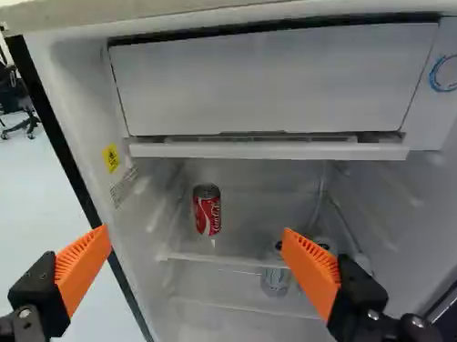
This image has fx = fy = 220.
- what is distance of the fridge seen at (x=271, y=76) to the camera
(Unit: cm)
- about 23.1 centimeters
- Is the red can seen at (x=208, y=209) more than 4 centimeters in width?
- yes
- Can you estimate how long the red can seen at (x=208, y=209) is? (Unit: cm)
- about 11.0 centimeters
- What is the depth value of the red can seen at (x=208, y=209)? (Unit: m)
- about 0.446 meters
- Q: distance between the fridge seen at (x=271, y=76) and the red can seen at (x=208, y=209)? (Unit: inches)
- about 11.0 inches
